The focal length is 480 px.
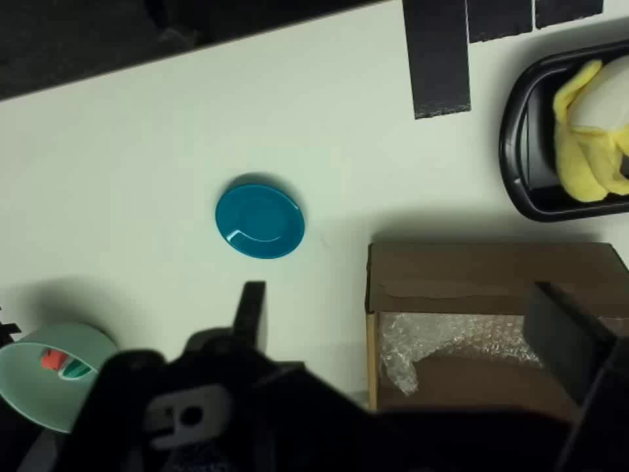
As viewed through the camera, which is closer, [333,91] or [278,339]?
[333,91]

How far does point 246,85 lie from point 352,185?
14.3cm

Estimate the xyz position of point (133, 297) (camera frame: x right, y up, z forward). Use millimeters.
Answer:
(-233, -80, 613)

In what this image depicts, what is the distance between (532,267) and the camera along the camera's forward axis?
460 mm

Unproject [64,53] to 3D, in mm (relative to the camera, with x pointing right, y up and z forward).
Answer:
(-627, 458, 1192)

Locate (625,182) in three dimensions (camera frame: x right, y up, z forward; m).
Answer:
(0.260, 0.045, 0.411)

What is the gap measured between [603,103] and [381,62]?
0.180 metres

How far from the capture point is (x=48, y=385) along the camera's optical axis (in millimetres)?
658

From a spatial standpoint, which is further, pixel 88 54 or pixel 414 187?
pixel 88 54

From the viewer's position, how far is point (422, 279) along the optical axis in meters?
0.457

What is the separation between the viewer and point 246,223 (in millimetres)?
530

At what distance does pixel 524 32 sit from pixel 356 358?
0.415m

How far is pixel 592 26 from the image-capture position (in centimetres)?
39.6

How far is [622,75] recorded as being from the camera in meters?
0.376

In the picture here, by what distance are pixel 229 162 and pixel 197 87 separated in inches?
3.18

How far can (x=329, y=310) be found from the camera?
23.17 inches

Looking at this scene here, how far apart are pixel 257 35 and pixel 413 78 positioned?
0.144 m

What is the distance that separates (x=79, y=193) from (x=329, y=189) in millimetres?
284

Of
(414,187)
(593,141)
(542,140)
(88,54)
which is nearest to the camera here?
(593,141)

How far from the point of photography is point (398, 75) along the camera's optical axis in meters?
0.433

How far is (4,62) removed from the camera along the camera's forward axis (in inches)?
48.10

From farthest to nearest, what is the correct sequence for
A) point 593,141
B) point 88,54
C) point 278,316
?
point 88,54 > point 278,316 > point 593,141

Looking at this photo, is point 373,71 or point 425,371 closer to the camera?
point 373,71
